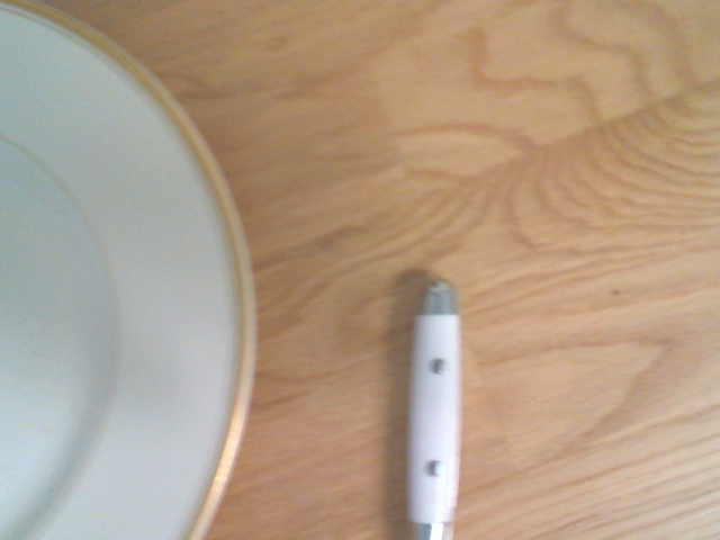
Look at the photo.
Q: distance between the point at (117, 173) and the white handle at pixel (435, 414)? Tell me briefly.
Looks like 12.8 cm.

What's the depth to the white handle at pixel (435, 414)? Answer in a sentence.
The depth is 21.9 cm.

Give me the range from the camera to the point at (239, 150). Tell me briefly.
Roughly 24.3 cm.

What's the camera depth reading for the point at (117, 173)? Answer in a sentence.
It's roughly 22.1 cm from the lens.

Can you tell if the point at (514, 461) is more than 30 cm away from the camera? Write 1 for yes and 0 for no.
0

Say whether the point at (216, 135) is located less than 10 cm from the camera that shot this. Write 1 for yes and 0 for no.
0

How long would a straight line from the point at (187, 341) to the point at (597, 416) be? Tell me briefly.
Roughly 13.9 cm in a straight line.

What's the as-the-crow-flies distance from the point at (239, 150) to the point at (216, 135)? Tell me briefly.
About 1.0 cm, straight-line.

